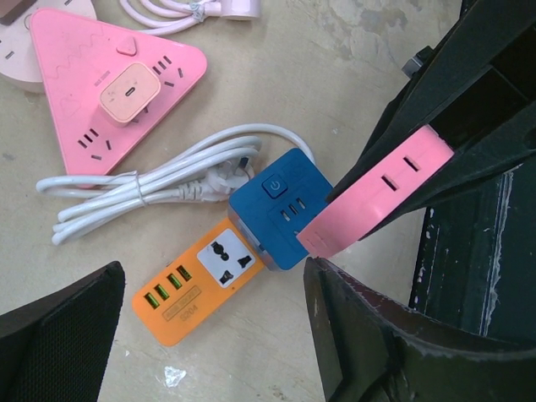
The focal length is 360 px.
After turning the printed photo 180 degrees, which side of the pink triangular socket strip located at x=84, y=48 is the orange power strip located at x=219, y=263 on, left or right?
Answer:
left
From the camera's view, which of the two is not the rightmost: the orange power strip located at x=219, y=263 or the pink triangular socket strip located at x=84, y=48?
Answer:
the pink triangular socket strip
